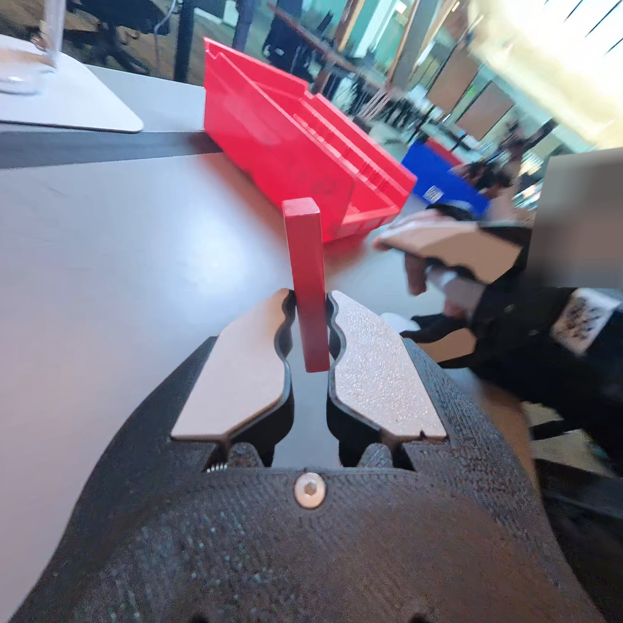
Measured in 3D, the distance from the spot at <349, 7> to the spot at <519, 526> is five hundred ninety-five centimetres.
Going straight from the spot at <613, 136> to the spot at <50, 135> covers six hundred fifty-nine centimetres.
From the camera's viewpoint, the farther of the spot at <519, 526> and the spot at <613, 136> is the spot at <613, 136>.
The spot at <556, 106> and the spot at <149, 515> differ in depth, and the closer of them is the spot at <149, 515>.
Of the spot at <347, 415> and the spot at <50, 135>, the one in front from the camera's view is the spot at <347, 415>.
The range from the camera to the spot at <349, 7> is three hundred eighty-six centimetres.
